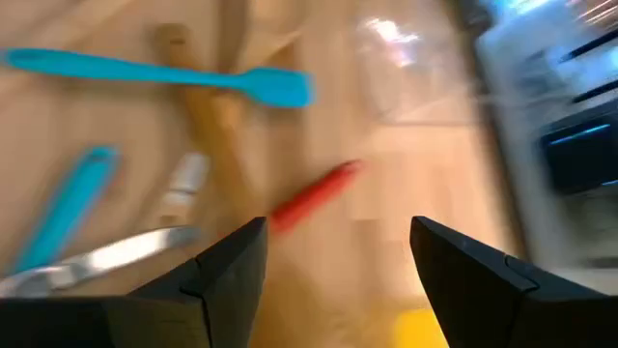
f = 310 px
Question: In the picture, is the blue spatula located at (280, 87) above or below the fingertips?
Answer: above

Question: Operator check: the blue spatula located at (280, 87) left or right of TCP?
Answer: left

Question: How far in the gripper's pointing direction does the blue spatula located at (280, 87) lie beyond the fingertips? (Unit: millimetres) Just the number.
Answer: 179

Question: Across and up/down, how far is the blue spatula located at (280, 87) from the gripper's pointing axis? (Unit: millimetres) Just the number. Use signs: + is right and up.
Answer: (-39, 32)

